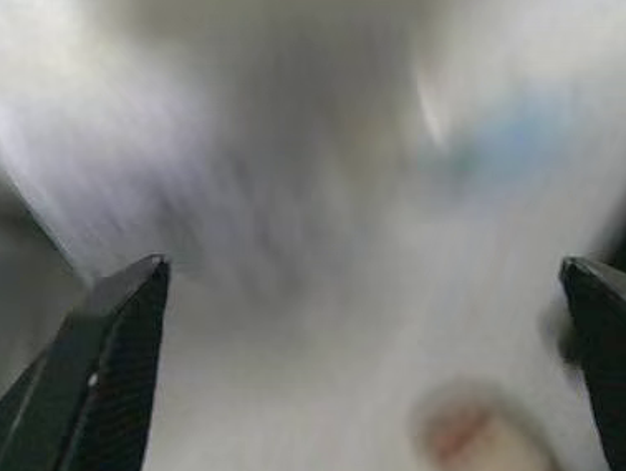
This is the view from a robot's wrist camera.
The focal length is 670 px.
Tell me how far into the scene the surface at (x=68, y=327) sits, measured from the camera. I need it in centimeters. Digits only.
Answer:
8.6
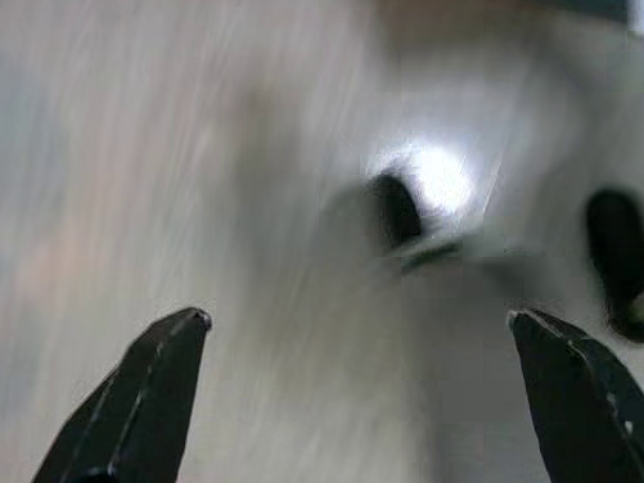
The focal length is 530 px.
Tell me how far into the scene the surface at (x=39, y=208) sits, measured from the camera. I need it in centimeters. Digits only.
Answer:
62.4
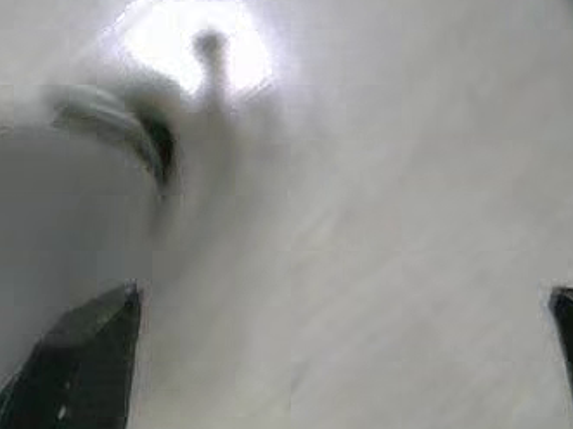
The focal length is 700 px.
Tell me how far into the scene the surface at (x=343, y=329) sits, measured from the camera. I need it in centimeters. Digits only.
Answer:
62.2
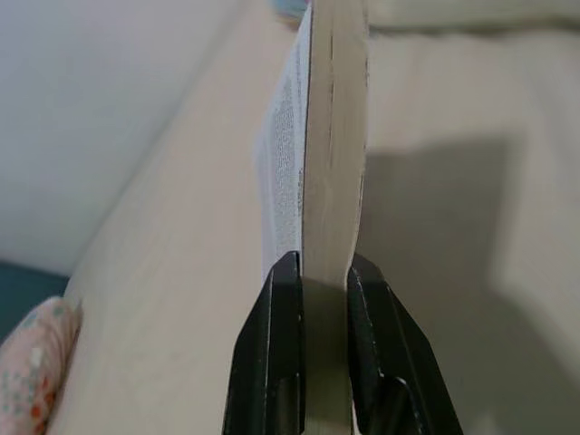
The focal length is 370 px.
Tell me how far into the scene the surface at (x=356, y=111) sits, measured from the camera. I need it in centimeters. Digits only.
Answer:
9.5
